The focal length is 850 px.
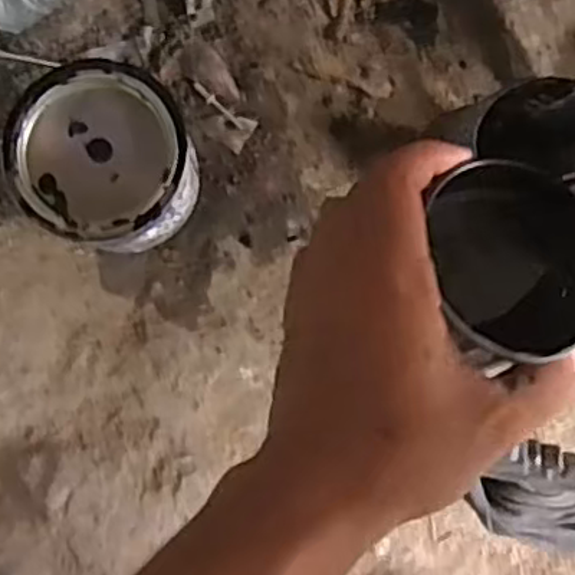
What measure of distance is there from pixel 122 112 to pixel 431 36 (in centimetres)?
26.0

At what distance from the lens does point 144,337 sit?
0.60 meters

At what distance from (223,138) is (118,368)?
0.591ft

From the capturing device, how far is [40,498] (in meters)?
0.59

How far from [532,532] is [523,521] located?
0.55 inches

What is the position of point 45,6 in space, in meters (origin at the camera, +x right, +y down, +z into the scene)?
(-0.175, -0.202, 0.577)

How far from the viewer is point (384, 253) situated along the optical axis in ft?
1.10

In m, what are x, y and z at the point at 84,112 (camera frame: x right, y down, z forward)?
(-0.120, -0.103, 0.484)

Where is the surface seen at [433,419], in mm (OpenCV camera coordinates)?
(52, 46, 332)

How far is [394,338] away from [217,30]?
36.6 cm

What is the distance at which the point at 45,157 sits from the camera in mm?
480

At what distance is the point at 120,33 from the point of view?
2.000 feet

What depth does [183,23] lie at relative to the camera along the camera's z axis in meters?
0.61

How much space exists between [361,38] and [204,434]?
30.5 cm

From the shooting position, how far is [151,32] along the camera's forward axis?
0.61 meters

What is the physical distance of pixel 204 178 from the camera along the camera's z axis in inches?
24.26

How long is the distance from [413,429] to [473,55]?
376 mm

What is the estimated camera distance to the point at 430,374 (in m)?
0.33
